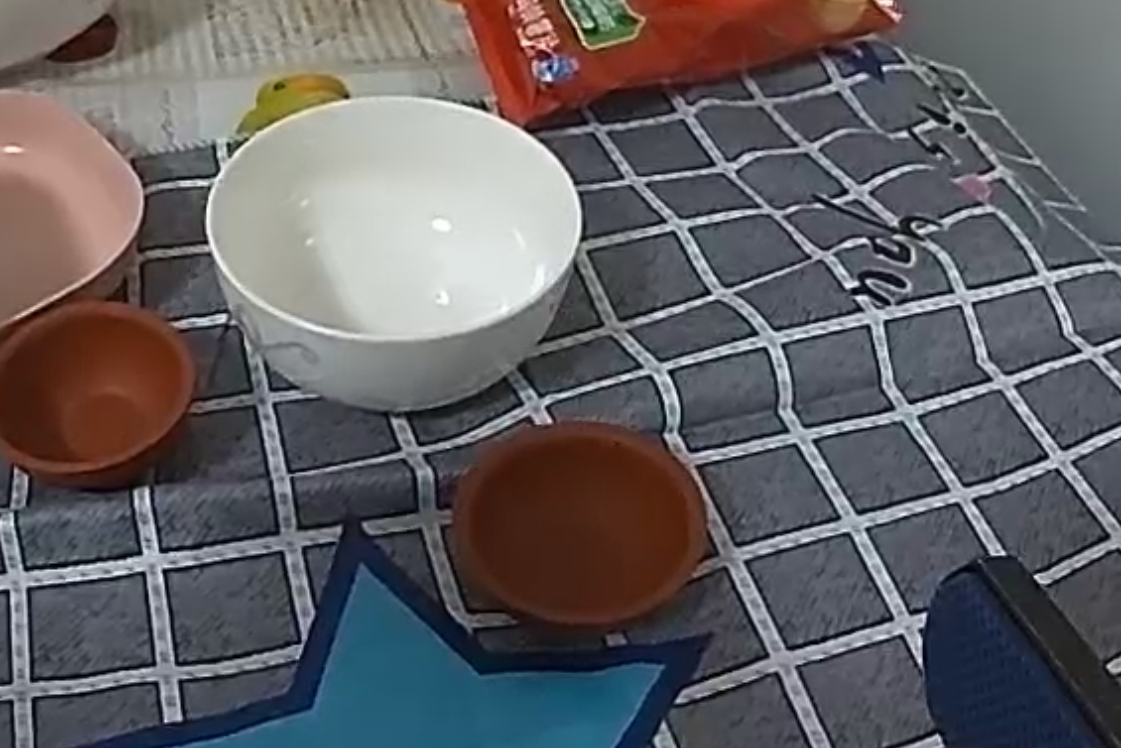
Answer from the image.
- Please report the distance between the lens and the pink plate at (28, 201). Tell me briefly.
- The pink plate at (28, 201) has a depth from the camera of 48.4cm.
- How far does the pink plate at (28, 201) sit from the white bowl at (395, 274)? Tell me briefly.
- Going straight from the white bowl at (395, 274) to the pink plate at (28, 201) covers 15.9cm.
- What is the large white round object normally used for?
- Holding or serving food
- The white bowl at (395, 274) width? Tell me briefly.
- To fit around the white bowl at (395, 274), the fingers should spread 12.0cm.
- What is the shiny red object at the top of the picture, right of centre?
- A red plastic packet
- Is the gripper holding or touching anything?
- No, nothing that can be seen
